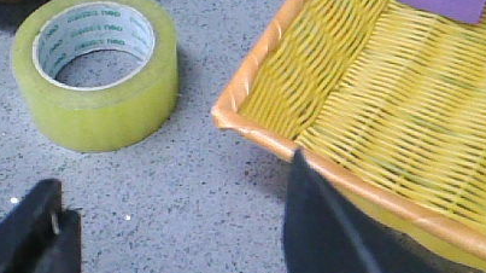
Input: Which direction, left or right, do you sweep the tape to get it closer to the gripper, as the camera sees it?
Output: right
Input: Would you need to add to the yellow basket at 423,111's x-coordinate to reach the centre's x?
Output: no
Input: Would taping a card over the left half of the image leave the tape mostly uncovered?
Output: no
